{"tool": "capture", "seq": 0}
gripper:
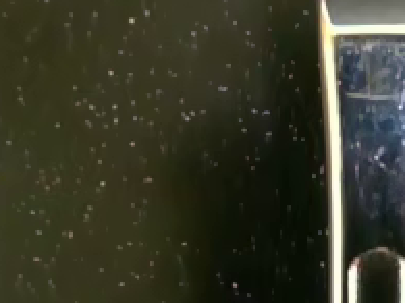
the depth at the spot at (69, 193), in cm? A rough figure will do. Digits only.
10

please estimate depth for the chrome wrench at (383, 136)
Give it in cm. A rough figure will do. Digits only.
8

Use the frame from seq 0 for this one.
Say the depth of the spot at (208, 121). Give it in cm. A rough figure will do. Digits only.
9

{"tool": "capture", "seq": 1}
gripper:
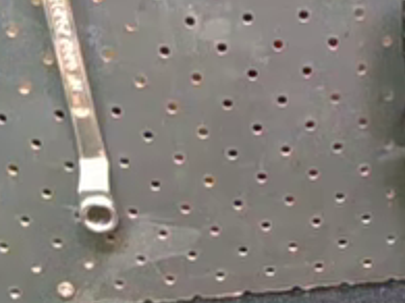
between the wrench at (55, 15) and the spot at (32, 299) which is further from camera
spot at (32, 299)

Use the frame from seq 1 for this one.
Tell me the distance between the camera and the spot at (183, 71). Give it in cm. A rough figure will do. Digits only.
33

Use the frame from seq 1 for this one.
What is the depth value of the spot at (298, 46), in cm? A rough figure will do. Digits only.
32

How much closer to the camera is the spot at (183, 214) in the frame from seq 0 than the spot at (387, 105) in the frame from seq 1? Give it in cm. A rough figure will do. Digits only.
23

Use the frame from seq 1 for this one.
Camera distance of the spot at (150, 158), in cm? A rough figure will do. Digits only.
34

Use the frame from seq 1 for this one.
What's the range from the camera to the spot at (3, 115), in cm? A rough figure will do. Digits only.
34

